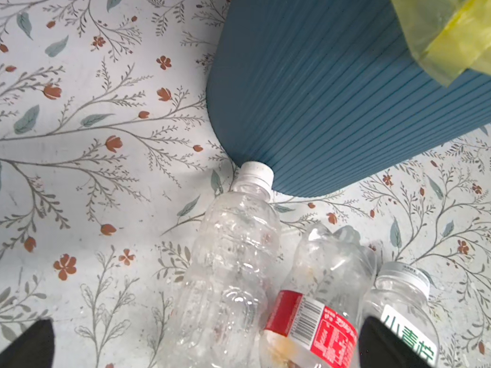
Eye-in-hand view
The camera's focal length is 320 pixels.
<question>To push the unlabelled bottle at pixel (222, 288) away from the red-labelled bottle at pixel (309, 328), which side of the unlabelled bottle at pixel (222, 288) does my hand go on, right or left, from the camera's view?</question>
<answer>right</answer>
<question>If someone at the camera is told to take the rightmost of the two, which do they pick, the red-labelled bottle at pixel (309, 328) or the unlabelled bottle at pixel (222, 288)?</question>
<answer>the red-labelled bottle</answer>
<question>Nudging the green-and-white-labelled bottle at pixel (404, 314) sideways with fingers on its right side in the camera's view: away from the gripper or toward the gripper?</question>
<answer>toward the gripper</answer>
